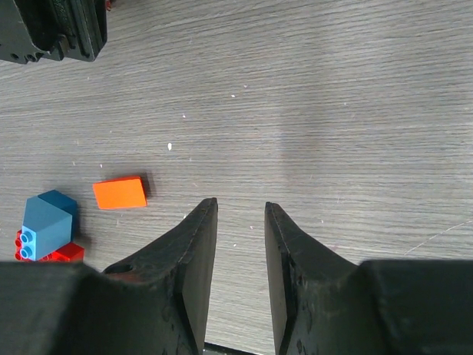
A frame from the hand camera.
Projected onto the approach axis, the distance from the fingertips to the blue block at (45, 236) comes to 58 mm.
To grasp the blue block at (45, 236), the jaws have to slide left.
